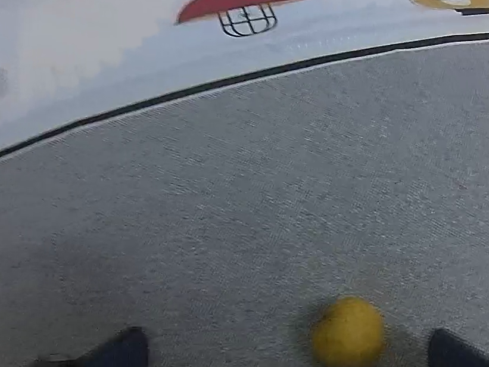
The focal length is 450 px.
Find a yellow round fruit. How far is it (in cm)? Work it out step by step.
Location: (348, 333)
Edges: (323, 316), (378, 357)
Size in the image = √((378 − 323)² + (357 − 316)²) = 69 px
Physical size ≈ 2.5 cm
Distance from the camera = focal length × physical size / size in the image = 450 × 2.5 / 69 = 16.3 cm
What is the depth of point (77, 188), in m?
0.19
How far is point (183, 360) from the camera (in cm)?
15.9
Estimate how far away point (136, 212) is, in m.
0.18
